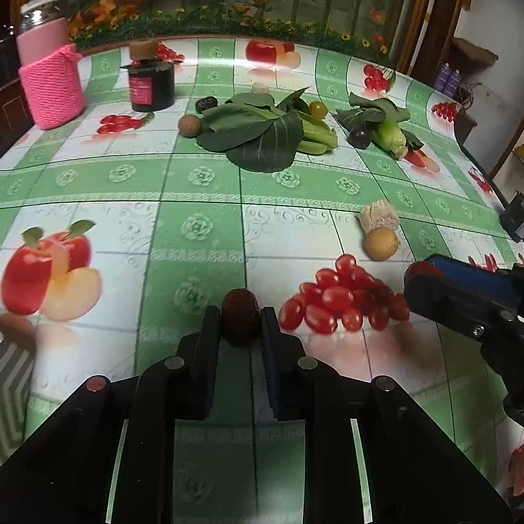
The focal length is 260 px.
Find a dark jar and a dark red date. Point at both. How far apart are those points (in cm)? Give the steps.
Dark jar: at (152, 84), depth ~ 23.3 cm
Dark red date: at (239, 320), depth ~ 11.6 cm
Difference in the image plane ~ 24.3 cm
Depth difference = 23.3 - 11.6 = 11.7 cm
Distance = sqrt(difference in the image plane**2 + depth difference**2) = sqrt(24.3**2 + 11.7**2) = 27.0 cm
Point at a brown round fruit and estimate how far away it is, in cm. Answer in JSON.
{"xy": [189, 126], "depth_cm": 21.6}
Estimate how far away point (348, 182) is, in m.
0.213
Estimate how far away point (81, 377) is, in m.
0.104
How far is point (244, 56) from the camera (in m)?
0.324
